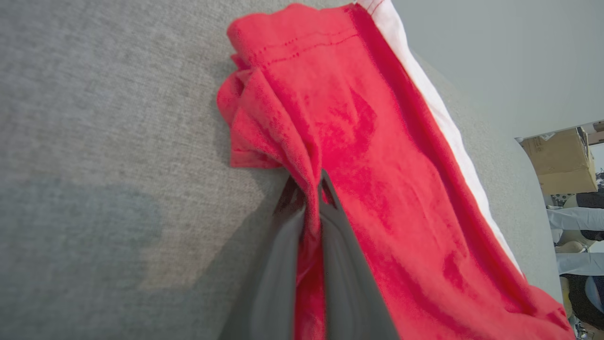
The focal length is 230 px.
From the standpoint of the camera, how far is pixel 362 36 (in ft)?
0.496

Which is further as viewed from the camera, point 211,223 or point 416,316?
point 416,316

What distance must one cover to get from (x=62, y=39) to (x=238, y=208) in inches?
3.00

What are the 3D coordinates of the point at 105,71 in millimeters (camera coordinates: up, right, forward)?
(29, -62, 70)

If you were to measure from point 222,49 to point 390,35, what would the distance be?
0.112 meters

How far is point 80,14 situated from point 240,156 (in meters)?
0.068

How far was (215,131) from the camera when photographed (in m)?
0.086

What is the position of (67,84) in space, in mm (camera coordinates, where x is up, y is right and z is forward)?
(23, -69, 64)

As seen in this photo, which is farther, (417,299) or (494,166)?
(494,166)

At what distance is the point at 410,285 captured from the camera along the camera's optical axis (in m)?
0.115

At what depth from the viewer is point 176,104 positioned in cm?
8.0

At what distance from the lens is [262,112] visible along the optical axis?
0.085 m

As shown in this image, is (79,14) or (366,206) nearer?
(79,14)

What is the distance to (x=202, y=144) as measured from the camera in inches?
3.25

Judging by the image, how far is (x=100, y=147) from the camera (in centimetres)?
6.6

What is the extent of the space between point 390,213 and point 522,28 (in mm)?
603

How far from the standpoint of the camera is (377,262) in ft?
0.357

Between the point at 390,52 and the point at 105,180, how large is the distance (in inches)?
6.45

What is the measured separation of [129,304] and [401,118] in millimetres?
167

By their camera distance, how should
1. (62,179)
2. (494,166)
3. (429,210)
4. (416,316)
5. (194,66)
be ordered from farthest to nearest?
(494,166) → (429,210) → (416,316) → (194,66) → (62,179)

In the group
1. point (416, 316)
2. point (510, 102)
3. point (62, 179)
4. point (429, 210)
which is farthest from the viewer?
point (510, 102)

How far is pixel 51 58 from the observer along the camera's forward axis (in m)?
0.063

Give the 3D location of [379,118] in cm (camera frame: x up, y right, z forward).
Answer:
(2.7, 4.7, 13.9)
